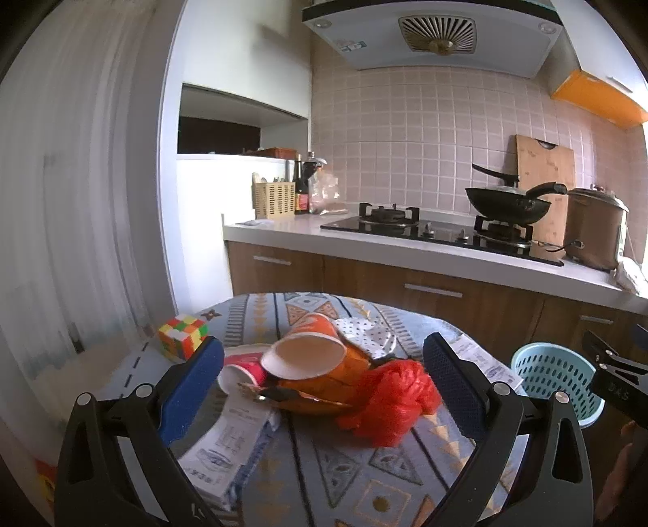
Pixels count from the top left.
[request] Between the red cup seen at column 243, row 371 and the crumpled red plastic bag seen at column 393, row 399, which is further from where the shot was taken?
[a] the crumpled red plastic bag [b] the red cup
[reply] [b] the red cup
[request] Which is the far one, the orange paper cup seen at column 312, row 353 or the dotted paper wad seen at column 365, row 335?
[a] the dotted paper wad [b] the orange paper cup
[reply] [a] the dotted paper wad
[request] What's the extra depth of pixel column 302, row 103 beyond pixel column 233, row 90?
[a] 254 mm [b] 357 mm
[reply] [b] 357 mm
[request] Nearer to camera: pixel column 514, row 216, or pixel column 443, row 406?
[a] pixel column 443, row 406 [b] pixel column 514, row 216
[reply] [a] pixel column 443, row 406
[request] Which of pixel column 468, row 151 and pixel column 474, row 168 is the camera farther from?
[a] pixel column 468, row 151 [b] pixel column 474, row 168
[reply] [a] pixel column 468, row 151
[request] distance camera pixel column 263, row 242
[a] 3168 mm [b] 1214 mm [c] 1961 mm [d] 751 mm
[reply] [d] 751 mm
